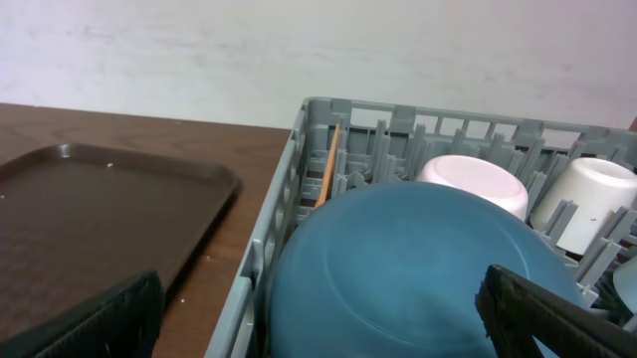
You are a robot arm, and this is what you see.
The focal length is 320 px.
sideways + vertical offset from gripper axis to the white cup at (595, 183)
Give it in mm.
You'd move 269 mm to the right and 62 mm down.
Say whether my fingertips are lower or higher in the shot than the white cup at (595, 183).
The fingertips are lower in the shot.
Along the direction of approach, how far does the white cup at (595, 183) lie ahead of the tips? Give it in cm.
20.9 cm along the approach axis.
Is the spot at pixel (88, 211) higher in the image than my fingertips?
Yes.
